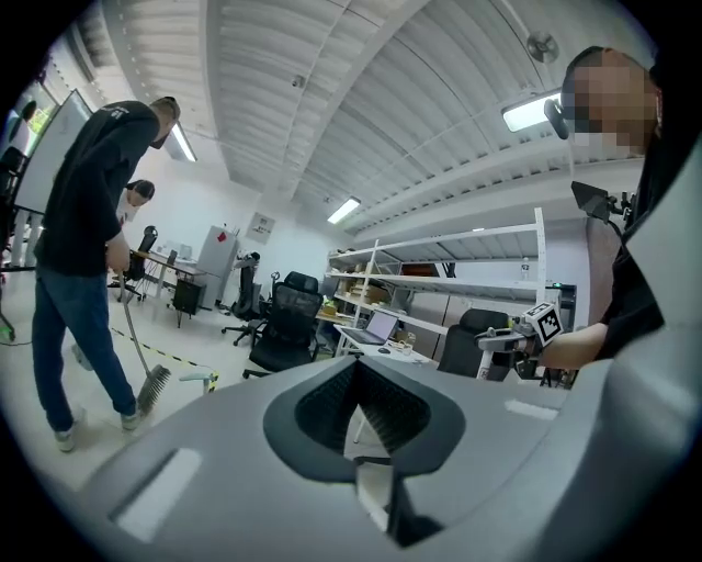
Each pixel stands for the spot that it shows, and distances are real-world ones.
How far off is pixel (430, 228) from pixel (259, 323)? Answer in a sentence.
As the crow flies, pixel (259, 323) to pixel (430, 228) is 2.85 m.

I need to know which is nearer the camera, pixel (430, 228) or pixel (470, 216). Answer in a sentence.
Depth-wise, of pixel (430, 228) and pixel (470, 216), the nearer is pixel (470, 216).

Depth check: which is nearer the camera, pixel (302, 303) or pixel (206, 223)? Answer in a sentence.
Looking at pixel (302, 303) and pixel (206, 223), what sits nearer the lens is pixel (302, 303).

distance from camera to pixel (259, 323)? Answer in a sentence.
In camera coordinates, pixel (259, 323) has a depth of 1.27 m.

In this image, which is closer: pixel (272, 351) or pixel (444, 306)? Answer in a sentence.
Of pixel (272, 351) and pixel (444, 306), the lower depth value goes to pixel (272, 351).

